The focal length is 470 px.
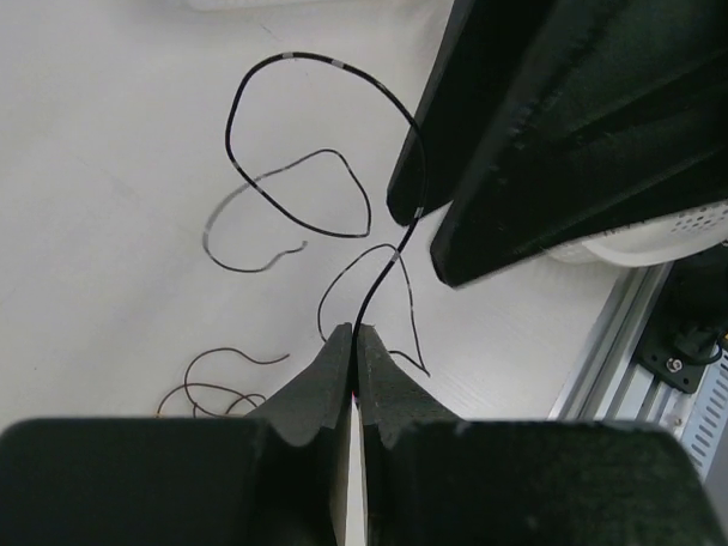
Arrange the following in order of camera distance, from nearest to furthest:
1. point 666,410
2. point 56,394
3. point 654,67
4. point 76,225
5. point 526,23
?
1. point 654,67
2. point 526,23
3. point 56,394
4. point 76,225
5. point 666,410

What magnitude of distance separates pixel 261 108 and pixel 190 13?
129 millimetres

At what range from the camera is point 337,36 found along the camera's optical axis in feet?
1.64

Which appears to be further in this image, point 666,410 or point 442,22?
point 442,22

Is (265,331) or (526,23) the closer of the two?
(526,23)

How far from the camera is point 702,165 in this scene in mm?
78

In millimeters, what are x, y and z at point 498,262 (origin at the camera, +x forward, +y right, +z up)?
(94, 26, 2)

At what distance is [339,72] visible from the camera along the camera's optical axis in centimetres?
48.9

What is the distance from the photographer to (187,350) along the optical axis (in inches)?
15.23

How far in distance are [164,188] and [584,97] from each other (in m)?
0.41

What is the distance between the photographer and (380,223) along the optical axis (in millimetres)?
449

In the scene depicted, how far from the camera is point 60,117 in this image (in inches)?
16.55

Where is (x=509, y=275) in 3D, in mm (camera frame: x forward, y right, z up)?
(466, 142, -4)

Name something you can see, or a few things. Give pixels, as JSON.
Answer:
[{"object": "strand", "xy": [384, 272]}]

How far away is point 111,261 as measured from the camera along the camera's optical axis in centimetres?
39.5

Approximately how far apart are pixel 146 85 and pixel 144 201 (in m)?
0.12

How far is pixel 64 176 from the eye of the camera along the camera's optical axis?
16.00 inches

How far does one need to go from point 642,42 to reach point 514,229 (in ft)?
0.11
